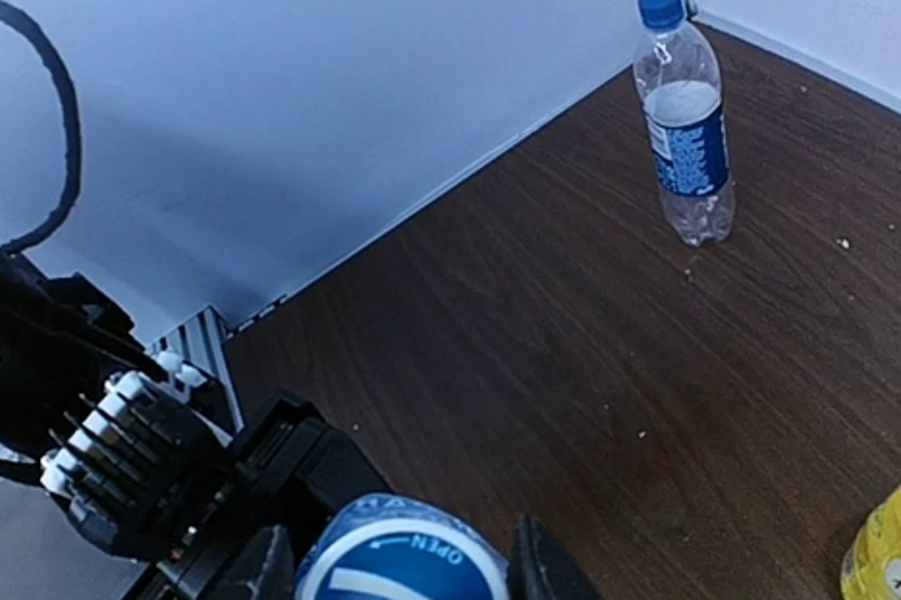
Would a small leftward shift of the gripper, as seen by the wrist camera, take it toward or away from the blue-capped bottle located at 678,78? Answer: away from
If this photo were converted to a disparity image with closer points shown lighter, which would be darker, the blue cap located at 660,4 or the yellow bottle located at 888,560? Answer: the blue cap
Which side of the photo is the yellow bottle located at 888,560 on, right or left? Answer: right
If the yellow bottle located at 888,560 were put where the blue cap located at 660,4 is and the blue cap located at 660,4 where the yellow bottle located at 888,560 is, would the blue cap located at 660,4 be moving away from the camera? Answer: no
Reading the picture like a line of English text, which of the blue-capped bottle located at 678,78 or the yellow bottle located at 888,560 would you reach last? Answer: the yellow bottle
Would cropping away the right half of this picture keep the blue cap located at 660,4 in view? Answer: no
